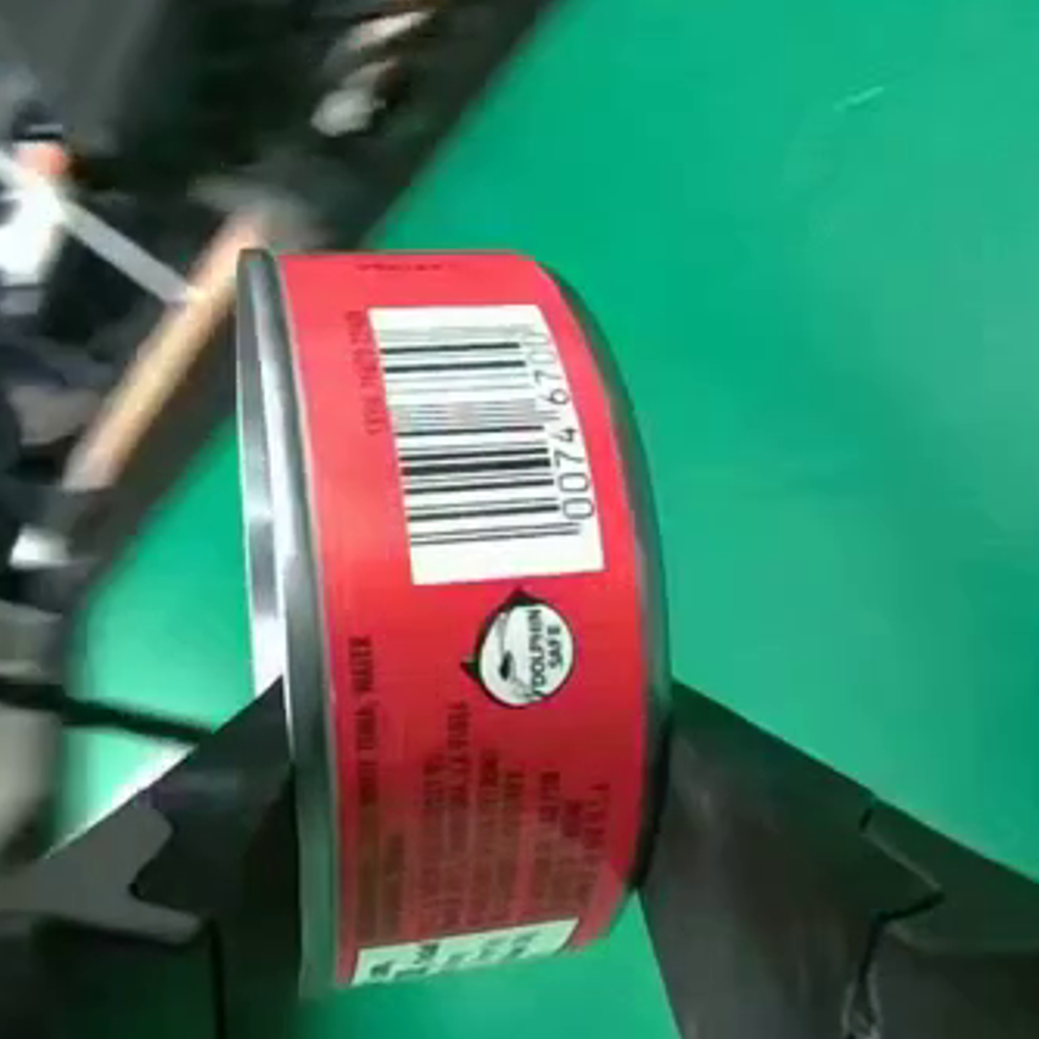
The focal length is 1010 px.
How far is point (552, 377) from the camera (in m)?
0.088
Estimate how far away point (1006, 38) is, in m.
0.221
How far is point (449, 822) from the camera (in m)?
0.083
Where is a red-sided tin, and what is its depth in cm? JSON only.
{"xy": [452, 539], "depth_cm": 8.0}
